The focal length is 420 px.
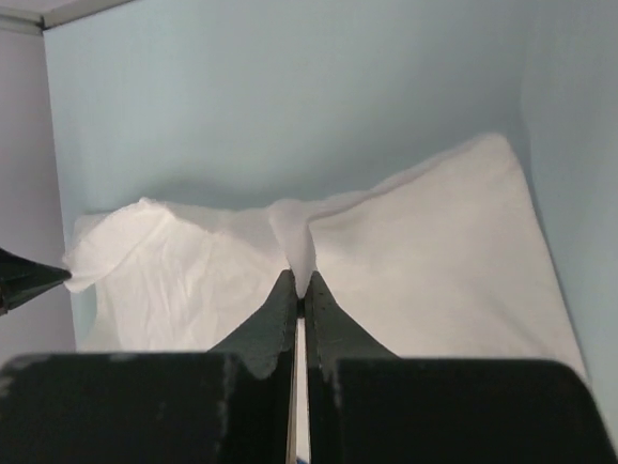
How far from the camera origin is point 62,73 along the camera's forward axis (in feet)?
2.015

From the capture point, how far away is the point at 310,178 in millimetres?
360

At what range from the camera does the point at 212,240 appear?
0.455 metres

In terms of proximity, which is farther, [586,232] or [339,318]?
[586,232]

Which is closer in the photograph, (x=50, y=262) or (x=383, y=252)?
(x=383, y=252)

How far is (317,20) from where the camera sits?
330mm

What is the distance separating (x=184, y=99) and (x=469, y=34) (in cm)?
30.3

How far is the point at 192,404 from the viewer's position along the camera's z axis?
32mm

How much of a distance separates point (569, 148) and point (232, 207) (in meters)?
0.296

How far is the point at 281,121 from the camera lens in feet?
1.214

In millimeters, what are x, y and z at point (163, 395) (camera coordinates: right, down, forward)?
(-12, 13, 33)

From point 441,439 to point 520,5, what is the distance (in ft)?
0.923

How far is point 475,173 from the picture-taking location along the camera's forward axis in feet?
0.893

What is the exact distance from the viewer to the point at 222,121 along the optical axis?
0.417 meters

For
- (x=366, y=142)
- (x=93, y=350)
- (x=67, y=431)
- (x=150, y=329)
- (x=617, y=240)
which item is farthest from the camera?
(x=93, y=350)

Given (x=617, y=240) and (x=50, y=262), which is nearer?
(x=617, y=240)

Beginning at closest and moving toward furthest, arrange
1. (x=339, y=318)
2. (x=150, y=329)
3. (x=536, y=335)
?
1. (x=339, y=318)
2. (x=536, y=335)
3. (x=150, y=329)

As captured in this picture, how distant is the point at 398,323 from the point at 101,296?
1.654 ft

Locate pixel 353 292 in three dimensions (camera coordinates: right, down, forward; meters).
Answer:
(0.037, 0.050, 0.349)

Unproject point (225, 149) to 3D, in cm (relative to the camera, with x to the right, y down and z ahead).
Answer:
(-8.5, -8.4, 42.1)

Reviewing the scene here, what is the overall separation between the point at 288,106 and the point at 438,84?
13.5cm

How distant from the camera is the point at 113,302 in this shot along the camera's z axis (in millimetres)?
619

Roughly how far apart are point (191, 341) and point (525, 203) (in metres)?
0.403
